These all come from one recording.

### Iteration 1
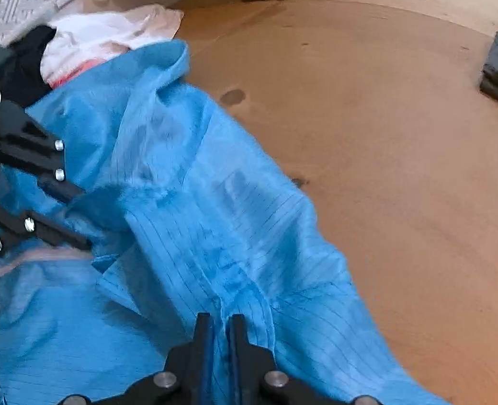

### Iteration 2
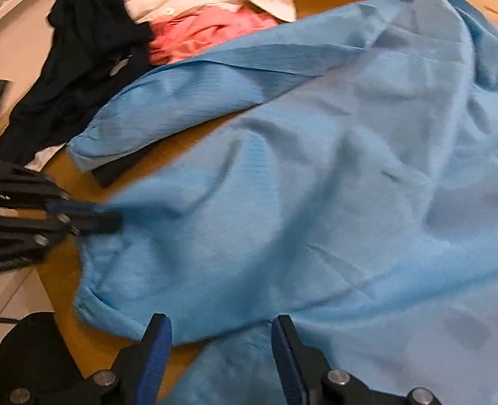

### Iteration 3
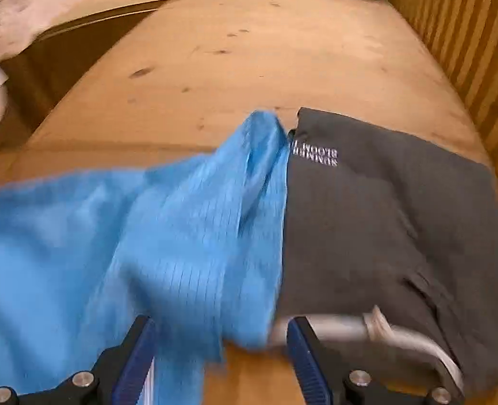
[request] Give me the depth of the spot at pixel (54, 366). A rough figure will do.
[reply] It's 16 centimeters away.
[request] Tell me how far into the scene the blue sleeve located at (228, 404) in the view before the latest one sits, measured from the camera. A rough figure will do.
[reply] Close to 13 centimeters.
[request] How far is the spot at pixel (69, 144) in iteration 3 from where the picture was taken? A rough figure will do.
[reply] Somewhere near 34 centimeters.
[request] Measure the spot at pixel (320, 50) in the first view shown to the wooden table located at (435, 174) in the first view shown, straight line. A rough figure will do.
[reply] Approximately 20 centimeters.
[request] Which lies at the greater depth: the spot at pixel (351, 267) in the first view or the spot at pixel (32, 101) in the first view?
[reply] The spot at pixel (32, 101) in the first view, it's more distant.
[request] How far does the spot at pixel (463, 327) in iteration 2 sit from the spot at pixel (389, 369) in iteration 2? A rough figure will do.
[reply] I'd say 5 centimeters.
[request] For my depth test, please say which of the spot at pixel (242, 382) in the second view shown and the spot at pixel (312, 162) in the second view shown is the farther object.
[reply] the spot at pixel (312, 162) in the second view shown
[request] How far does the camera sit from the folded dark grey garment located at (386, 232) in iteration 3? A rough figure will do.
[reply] The depth is 21 centimeters.
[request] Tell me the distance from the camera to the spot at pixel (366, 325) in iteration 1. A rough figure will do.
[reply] It's about 12 centimeters away.
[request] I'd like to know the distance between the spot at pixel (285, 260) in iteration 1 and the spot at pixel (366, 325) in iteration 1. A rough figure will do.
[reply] Approximately 5 centimeters.
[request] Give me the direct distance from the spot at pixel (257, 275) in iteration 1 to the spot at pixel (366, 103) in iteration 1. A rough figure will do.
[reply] 17 centimeters
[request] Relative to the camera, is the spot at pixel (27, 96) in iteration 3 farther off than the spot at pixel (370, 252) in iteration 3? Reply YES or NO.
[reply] YES.
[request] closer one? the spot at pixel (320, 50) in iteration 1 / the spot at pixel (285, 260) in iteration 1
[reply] Closer: the spot at pixel (285, 260) in iteration 1
